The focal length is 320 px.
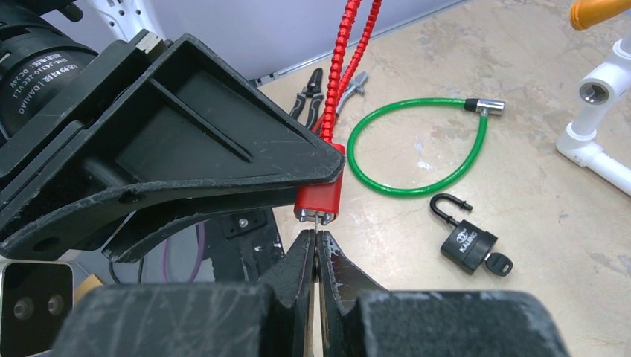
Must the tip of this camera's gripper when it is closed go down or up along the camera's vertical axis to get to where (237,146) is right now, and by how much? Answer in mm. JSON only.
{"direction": "up", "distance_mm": 40}

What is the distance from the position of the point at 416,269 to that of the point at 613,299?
0.22 m

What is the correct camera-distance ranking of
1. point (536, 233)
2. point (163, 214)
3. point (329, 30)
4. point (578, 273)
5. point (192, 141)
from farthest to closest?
point (329, 30), point (536, 233), point (578, 273), point (163, 214), point (192, 141)

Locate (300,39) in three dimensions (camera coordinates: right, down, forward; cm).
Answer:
(-4.5, -31.3, 70.5)

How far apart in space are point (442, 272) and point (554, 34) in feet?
1.62

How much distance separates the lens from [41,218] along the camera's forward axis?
0.11m

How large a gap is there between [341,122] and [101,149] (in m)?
0.49

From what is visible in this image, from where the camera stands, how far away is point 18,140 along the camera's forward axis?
0.379ft

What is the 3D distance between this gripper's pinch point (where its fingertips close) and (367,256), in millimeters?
319

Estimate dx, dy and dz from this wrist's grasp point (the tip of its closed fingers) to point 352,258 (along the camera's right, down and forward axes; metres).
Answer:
(0.045, 0.080, 0.306)

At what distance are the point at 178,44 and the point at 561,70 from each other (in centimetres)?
63.3

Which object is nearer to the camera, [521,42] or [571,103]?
[571,103]

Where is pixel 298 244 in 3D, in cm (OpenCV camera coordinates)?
(-0.8, 2.3, 11.9)

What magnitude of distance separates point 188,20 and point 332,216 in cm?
62.1

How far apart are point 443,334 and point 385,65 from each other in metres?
0.66

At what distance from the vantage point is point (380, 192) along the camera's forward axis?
49.5cm

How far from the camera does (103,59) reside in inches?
4.93

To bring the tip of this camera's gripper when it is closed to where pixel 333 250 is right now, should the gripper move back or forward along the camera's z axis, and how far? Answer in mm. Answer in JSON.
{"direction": "back", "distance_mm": 35}

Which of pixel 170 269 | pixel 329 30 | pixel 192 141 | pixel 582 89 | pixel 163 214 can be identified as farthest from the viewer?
pixel 329 30

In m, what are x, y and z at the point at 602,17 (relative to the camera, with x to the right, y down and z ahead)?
(0.185, -0.109, 0.211)

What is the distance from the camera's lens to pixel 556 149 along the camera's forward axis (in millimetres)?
467

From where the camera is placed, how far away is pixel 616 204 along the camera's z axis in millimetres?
413

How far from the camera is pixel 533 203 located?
43.8 centimetres

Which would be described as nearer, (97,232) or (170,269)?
(97,232)

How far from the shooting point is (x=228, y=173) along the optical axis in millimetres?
126

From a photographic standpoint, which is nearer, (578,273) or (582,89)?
(582,89)

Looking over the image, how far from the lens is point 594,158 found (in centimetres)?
42.4
